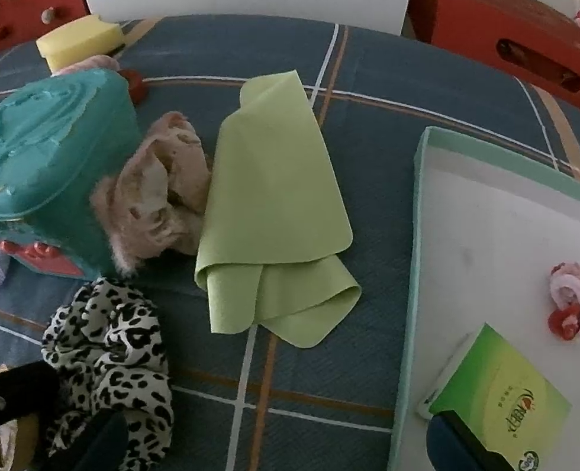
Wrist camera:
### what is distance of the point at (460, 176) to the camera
8.4 inches from the camera.

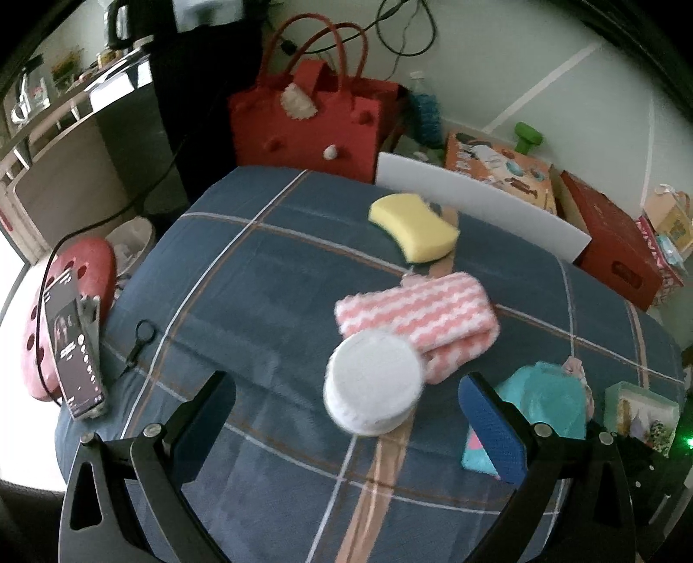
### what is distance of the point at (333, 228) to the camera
12.5 inches from the camera.

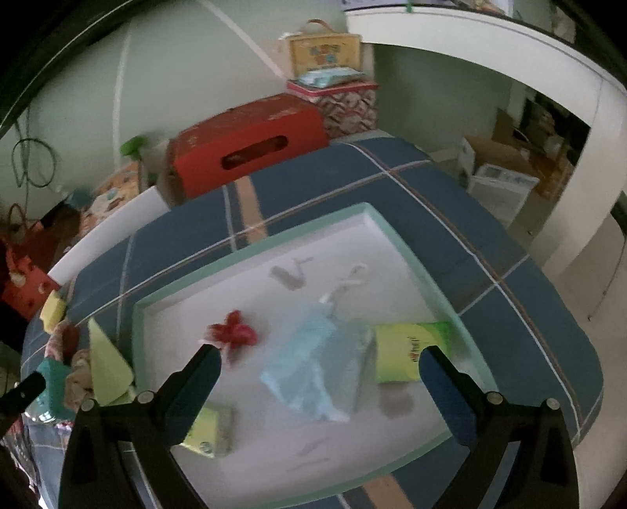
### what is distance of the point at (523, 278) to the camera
8.2 inches from the camera.

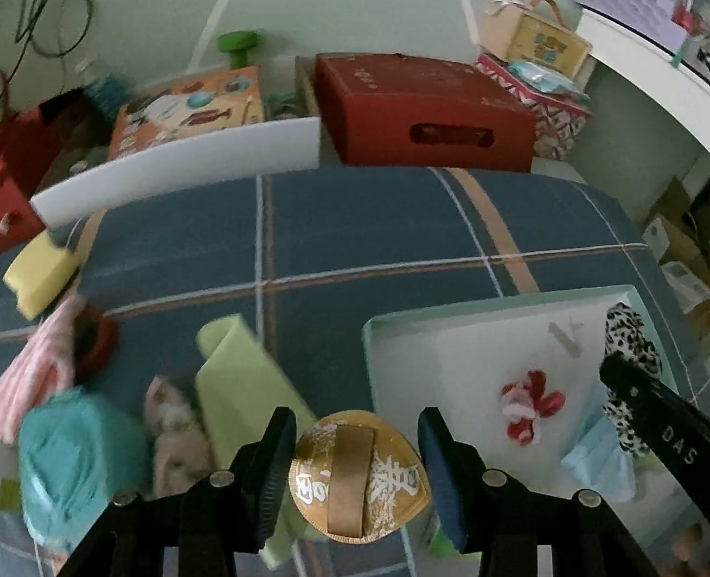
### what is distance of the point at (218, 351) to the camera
7.4 inches from the camera.

